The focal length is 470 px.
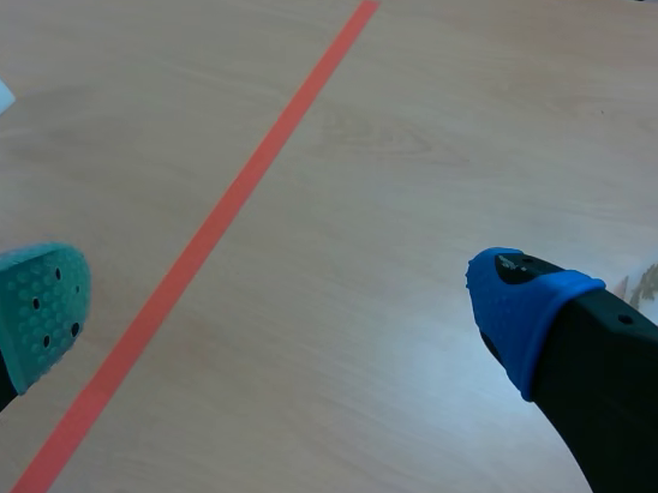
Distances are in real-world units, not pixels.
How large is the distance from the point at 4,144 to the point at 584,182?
0.525 m

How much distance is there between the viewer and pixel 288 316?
0.334 metres

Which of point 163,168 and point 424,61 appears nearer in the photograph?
point 163,168

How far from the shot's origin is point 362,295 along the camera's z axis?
1.121 feet

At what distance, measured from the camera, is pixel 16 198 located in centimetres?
40.2

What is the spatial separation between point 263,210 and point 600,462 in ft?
1.087

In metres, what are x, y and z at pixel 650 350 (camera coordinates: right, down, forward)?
(0.045, 0.015, 0.066)

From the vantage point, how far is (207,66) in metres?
0.490

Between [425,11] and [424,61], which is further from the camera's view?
[425,11]

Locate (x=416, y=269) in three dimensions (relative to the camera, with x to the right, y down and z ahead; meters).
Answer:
(0.065, 0.017, 0.352)

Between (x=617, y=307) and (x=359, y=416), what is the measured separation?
240mm

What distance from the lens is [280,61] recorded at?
1.608 ft

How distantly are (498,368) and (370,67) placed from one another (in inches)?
12.65

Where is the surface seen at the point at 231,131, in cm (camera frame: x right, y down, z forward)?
(-9.1, -10.7, 43.7)

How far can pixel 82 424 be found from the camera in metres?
0.298

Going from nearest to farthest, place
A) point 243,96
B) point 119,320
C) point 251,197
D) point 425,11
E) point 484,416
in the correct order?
point 484,416 < point 119,320 < point 251,197 < point 243,96 < point 425,11

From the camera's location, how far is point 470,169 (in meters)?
0.403

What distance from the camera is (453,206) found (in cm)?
38.2

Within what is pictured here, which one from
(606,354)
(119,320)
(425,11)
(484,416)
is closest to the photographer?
(606,354)

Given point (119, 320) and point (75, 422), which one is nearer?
point (75, 422)

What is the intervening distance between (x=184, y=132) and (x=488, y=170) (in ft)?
0.907

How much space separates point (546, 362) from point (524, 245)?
29.1 cm

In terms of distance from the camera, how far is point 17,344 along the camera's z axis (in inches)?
3.43
